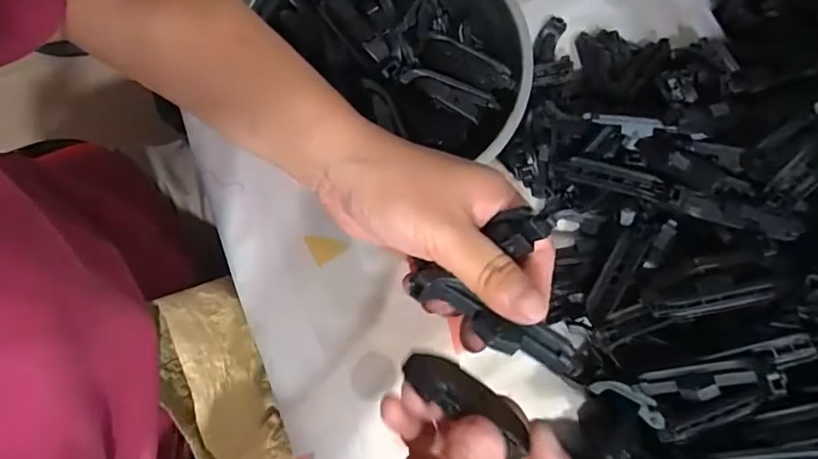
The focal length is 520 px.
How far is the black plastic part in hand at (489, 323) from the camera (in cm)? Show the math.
Endpoints: (407, 278), (581, 371)
Physical size: about 8.4 cm
Size in the image = sqrt((581 - 407)^2 + (371 - 278)^2) = 197 px
Depth = focal length * physical size / size in the image = 520 * 8.4 / 197 = 22.2 cm
